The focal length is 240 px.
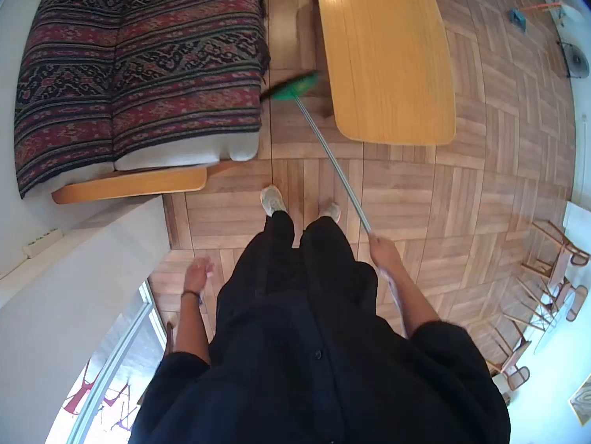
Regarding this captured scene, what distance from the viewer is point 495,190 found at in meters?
1.428

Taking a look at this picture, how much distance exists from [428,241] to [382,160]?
26.90 inches

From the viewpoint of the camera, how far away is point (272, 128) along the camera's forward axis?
3.958 feet

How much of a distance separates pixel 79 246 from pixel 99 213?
6.59 inches

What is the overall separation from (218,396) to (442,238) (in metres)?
1.710

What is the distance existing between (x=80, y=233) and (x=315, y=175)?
3.851 ft

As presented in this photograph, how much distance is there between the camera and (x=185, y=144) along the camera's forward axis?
0.802 metres

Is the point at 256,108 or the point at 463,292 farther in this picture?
the point at 463,292

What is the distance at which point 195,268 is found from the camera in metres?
0.573

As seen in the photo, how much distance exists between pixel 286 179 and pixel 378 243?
818mm

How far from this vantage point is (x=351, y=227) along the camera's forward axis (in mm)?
1324

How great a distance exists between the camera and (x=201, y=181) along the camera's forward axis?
64.4cm

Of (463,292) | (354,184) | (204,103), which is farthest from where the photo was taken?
(463,292)

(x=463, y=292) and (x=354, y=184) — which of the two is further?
(x=463, y=292)

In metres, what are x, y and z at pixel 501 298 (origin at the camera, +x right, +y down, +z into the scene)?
(2.323, 0.821, 1.881)

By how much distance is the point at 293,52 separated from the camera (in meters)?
1.062

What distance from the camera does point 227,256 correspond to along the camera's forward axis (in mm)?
1398

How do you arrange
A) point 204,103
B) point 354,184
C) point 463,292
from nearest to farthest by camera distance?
point 204,103
point 354,184
point 463,292

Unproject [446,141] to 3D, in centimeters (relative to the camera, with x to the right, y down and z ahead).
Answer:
(66.6, -35.7, 88.0)

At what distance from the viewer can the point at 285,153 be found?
4.116 ft

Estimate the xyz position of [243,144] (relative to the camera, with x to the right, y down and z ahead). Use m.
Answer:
(-0.187, -0.284, 0.839)

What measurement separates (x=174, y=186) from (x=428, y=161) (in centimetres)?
139.5
